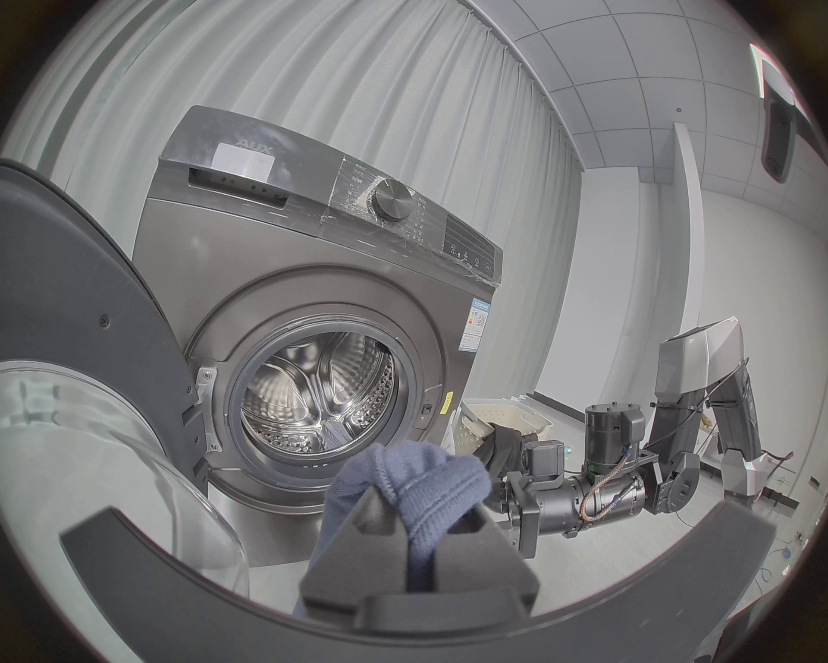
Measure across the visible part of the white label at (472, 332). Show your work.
Real size ≈ 11.3 cm
Edges: (467, 351), (482, 300)
Apparent size = √((482 − 467)² + (351 − 300)²) = 53 px
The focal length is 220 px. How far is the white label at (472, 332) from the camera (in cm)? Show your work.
Depth = focal length × real size / apparent size = 220 × 11.3 / 53 = 46.9 cm
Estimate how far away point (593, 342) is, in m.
1.890
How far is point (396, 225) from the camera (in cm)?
30.0
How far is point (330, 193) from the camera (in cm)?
23.9
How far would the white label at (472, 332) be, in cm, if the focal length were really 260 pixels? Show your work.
Depth = focal length × real size / apparent size = 260 × 11.3 / 53 = 55.4 cm
